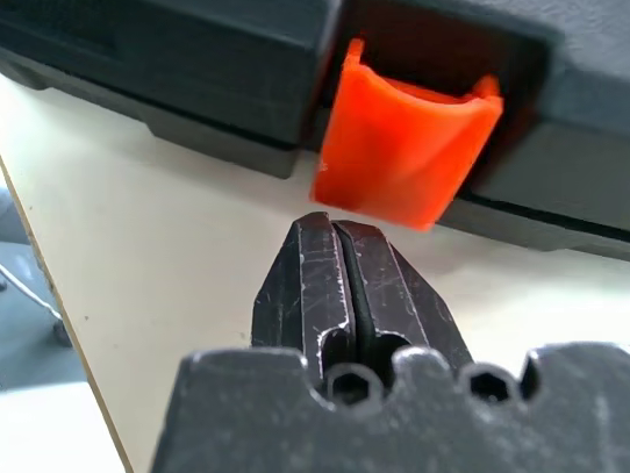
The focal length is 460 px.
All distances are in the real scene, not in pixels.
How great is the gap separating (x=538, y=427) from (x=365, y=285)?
30 mm

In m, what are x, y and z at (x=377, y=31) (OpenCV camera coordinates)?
(0.010, -0.034, 0.076)

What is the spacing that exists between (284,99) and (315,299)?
0.124 feet

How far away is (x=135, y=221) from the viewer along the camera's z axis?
4.78 inches

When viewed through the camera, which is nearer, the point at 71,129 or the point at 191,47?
the point at 191,47

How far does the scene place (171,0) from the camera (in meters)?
0.071

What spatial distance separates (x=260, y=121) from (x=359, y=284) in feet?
0.129

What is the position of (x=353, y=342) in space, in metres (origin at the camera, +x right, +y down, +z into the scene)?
(0.005, 0.014, 0.064)

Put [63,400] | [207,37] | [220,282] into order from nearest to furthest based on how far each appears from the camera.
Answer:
[207,37]
[220,282]
[63,400]

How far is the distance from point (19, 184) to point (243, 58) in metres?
0.083

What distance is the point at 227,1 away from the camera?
0.071m

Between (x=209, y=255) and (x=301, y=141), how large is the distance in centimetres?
4.3

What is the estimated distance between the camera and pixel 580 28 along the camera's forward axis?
2.84 inches

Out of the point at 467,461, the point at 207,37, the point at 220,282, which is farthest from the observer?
the point at 220,282

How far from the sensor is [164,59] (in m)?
0.082

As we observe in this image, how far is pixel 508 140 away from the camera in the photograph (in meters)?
0.082

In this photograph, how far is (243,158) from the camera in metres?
0.118

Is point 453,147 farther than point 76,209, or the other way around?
point 76,209

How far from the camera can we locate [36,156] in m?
0.124

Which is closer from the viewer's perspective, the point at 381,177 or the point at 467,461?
the point at 467,461

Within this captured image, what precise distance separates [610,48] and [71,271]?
0.408ft

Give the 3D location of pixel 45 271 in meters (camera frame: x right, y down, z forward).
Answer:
(-0.070, 0.009, 0.117)

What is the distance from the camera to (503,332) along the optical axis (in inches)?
4.86
